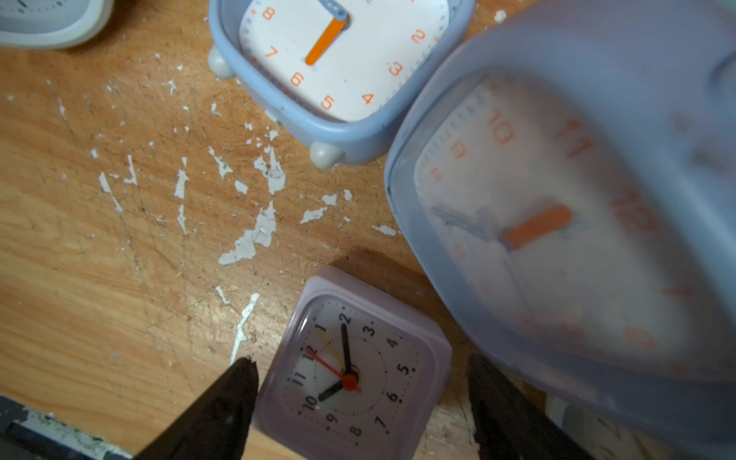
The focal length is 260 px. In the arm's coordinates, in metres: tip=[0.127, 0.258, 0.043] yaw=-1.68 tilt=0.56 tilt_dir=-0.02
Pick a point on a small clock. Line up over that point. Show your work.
Small clock: pixel (358, 372)
Going straight down, the gripper lands at: (362, 363)
Gap right in the picture ~ -0.002 m
Gap up in the picture ~ -0.003 m
Picture right, in the arm's axes = (cos(yaw), sin(yaw)) = (cos(-1.68), sin(-1.68)) = (-0.109, -0.994)
Picture up, in the arm's axes = (-sin(yaw), cos(yaw)) = (0.994, -0.109)
Move = gap right * picture right + gap up * picture up = -0.002 * (-0.109, -0.994) + (-0.003) * (0.994, -0.109) = (-0.003, 0.002) m
Target = tip + move = (0.127, 0.258) + (-0.003, 0.002) = (0.124, 0.260) m
Distance to move = sqrt((-0.003)**2 + 0.002**2) = 0.004 m
Lined up before moving (within 0.02 m)? 0.004 < 0.02, so yes
